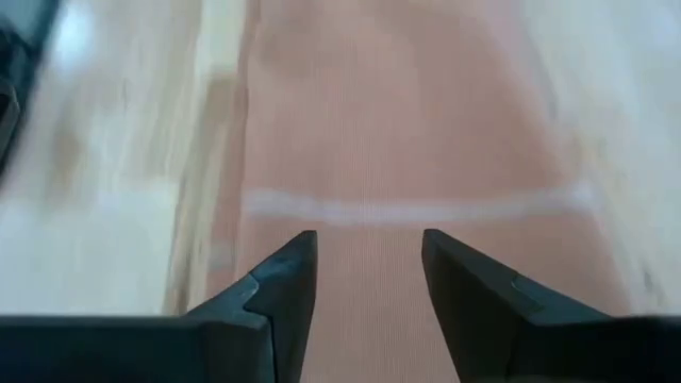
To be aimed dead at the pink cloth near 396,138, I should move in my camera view up.
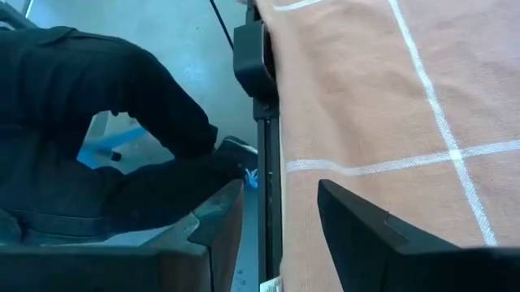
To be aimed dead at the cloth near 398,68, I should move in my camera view up.
